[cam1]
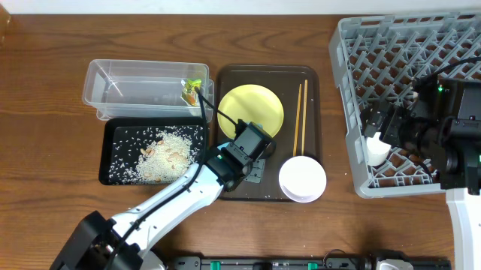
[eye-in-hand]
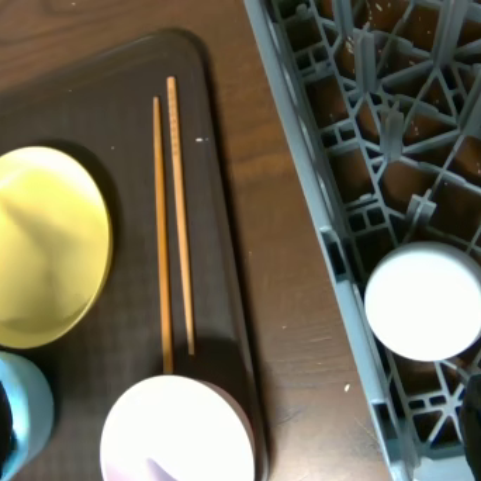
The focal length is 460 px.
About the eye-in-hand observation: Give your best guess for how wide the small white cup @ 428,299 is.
Around 5.9 centimetres
